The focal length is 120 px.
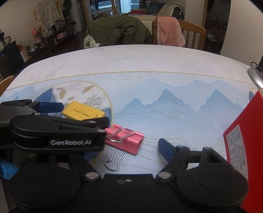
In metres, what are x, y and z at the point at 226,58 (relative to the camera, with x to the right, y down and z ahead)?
(0.415, -0.231, 0.361)

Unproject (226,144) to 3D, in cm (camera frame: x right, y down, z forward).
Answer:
(16.7, 5.7, 15.5)

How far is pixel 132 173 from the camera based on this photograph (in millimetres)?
154

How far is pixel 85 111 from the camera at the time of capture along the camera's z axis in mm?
184

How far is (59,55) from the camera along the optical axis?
425 mm

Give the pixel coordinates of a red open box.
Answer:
(243, 139)

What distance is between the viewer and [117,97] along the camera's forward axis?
0.24 m

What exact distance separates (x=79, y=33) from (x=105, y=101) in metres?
4.50

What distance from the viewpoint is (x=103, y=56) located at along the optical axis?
0.36 meters

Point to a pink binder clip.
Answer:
[126, 139]

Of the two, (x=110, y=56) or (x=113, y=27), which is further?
(x=113, y=27)

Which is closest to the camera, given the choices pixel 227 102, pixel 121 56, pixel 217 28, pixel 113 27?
pixel 227 102

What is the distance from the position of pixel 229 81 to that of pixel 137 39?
0.85 meters

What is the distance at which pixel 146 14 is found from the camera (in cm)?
194.8

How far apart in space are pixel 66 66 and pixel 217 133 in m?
0.45

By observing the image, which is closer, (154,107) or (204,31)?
(154,107)

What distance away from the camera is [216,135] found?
17.5 centimetres

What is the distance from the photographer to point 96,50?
402 millimetres

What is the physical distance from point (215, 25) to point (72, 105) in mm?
4027
